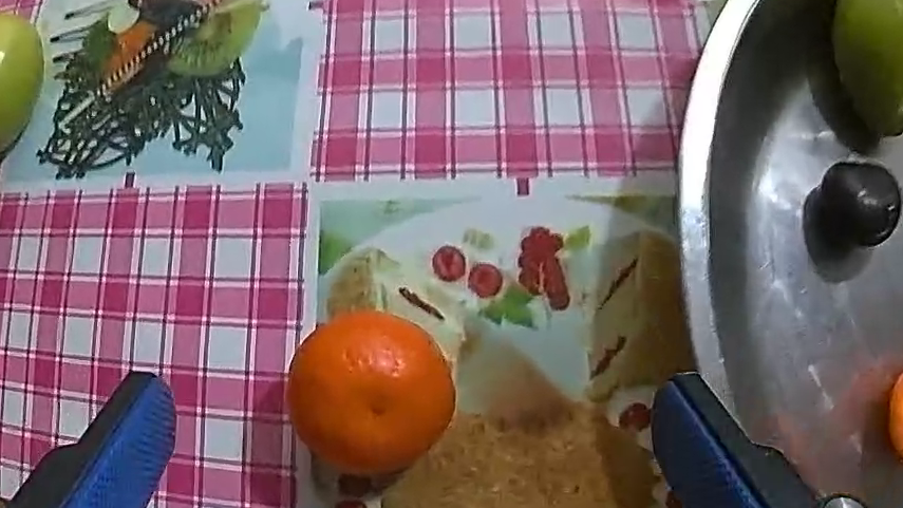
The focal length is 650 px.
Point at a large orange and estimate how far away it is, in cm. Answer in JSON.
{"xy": [371, 392], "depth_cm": 13.7}
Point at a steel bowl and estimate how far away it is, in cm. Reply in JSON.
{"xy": [719, 112], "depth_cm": 15.0}
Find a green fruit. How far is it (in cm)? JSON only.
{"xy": [885, 49], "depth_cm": 15.1}
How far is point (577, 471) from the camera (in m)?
0.157
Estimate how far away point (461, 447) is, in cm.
16.2
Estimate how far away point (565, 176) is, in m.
0.180
